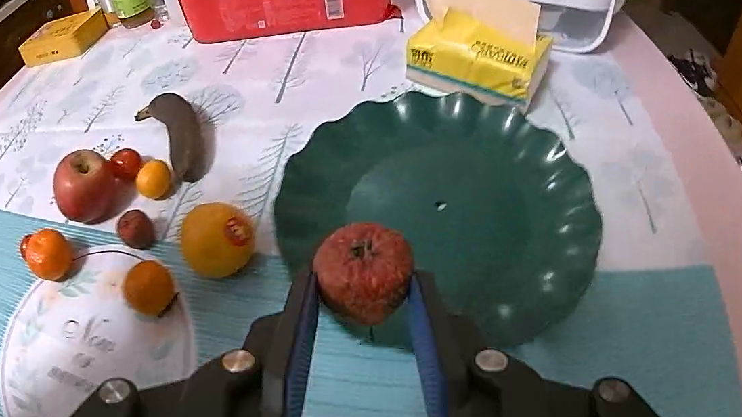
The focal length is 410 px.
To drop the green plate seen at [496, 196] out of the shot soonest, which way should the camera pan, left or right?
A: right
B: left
B: left
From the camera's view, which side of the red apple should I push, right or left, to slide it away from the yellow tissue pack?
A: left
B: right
B: right
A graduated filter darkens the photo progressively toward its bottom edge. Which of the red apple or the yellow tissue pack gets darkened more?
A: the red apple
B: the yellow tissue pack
A: the red apple
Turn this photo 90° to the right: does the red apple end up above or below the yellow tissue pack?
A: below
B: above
B: above
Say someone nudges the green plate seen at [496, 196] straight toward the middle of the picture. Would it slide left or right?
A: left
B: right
A: left
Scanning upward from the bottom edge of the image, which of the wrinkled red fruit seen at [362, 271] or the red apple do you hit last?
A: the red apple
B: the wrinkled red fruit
A: the red apple
